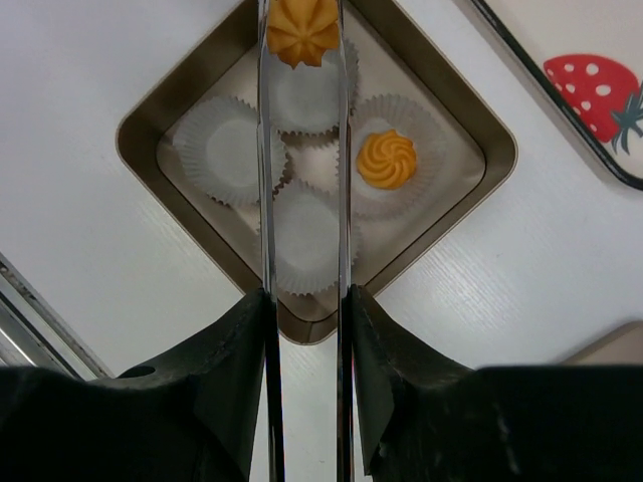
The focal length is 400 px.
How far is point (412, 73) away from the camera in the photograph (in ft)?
0.912

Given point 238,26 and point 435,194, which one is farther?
point 435,194

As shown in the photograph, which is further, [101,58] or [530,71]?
[101,58]

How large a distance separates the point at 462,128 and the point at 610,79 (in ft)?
0.344

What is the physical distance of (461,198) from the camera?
11.23 inches

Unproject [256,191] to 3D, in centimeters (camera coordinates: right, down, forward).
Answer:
(-4.7, -3.7, 28.0)

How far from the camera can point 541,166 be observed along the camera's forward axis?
28.1 cm

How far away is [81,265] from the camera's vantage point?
0.306 m

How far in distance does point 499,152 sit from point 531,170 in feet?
0.163

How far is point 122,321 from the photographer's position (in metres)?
0.309

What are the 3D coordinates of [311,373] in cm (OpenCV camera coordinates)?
(-0.9, 9.9, 30.5)

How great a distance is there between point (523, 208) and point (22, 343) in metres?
0.401

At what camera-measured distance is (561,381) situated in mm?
33

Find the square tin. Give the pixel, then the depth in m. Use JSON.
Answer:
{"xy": [142, 141], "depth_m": 0.267}

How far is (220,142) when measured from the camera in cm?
28.7

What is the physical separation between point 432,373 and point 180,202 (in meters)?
0.248

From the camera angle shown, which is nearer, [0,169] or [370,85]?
[370,85]

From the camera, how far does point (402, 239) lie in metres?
0.290
